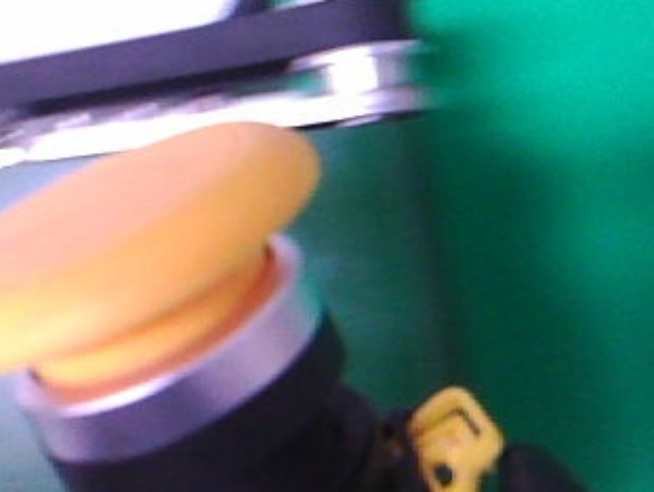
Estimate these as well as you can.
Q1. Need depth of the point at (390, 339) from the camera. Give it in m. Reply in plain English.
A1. In camera coordinates, the point at (390, 339) has a depth of 0.204 m.

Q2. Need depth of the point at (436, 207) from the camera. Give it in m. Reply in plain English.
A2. In camera coordinates, the point at (436, 207) has a depth of 0.269 m.

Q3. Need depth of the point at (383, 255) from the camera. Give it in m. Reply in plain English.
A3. In camera coordinates, the point at (383, 255) has a depth of 0.204 m.

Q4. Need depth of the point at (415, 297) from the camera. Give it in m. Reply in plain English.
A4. In camera coordinates, the point at (415, 297) has a depth of 0.204 m.

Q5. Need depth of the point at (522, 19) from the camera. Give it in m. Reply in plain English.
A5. In camera coordinates, the point at (522, 19) has a depth of 0.268 m.

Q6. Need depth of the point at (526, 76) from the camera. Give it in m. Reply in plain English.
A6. In camera coordinates, the point at (526, 76) has a depth of 0.268 m.

